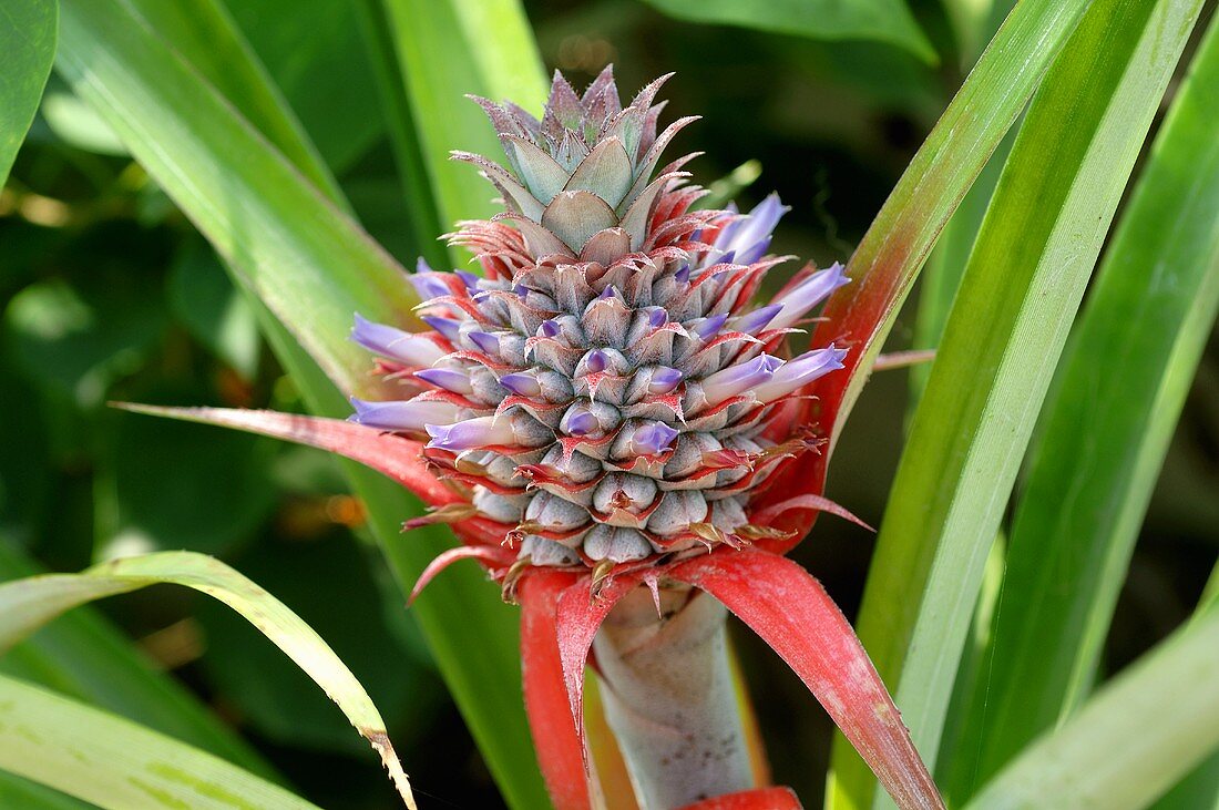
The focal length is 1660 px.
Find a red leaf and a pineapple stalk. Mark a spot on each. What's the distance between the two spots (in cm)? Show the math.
Red leaf: at (348, 445), depth ≈ 35.7 cm
Pineapple stalk: at (672, 698), depth ≈ 36.2 cm
Gap across the image ≈ 8.9 cm
Depth gap = 36.2 - 35.7 = 0.5 cm
Distance = √(gap across the image² + depth gap²) = √(8.9² + 0.5²) = 8.9 cm
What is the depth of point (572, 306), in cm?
33.5
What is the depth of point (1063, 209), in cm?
32.6
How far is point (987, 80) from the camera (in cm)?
32.6
